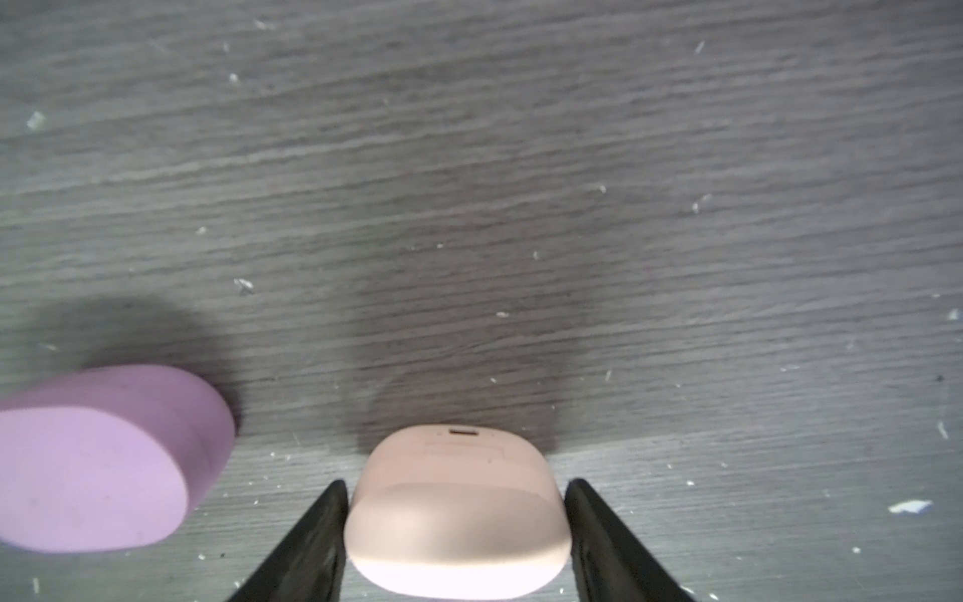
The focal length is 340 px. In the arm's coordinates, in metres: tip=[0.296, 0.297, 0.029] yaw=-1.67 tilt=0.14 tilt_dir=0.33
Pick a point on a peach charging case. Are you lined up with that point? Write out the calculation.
Peach charging case: pixel (453, 511)
Where the gripper would land: (456, 496)
Error right in the picture ≈ 0.000 m
Error up in the picture ≈ 0.008 m, ignoring height (the point only appears below the landing spot because of the viewpoint)
Picture right, in the arm's axes = (cos(yaw), sin(yaw)) = (cos(-1.67), sin(-1.67)) = (-0.099, -0.995)
Picture up, in the arm's axes = (-sin(yaw), cos(yaw)) = (0.995, -0.099)
Move = error right * picture right + error up * picture up = 0.000 * (-0.099, -0.995) + 0.008 * (0.995, -0.099) = (0.008, -0.001) m
Target = tip + move = (0.296, 0.297) + (0.008, -0.001) = (0.304, 0.296) m
Distance to move = sqrt(0.008^2 + (-0.001)^2) = 0.008 m
Lined up (within 0.02 m)? 0.008 < 0.02, so yes
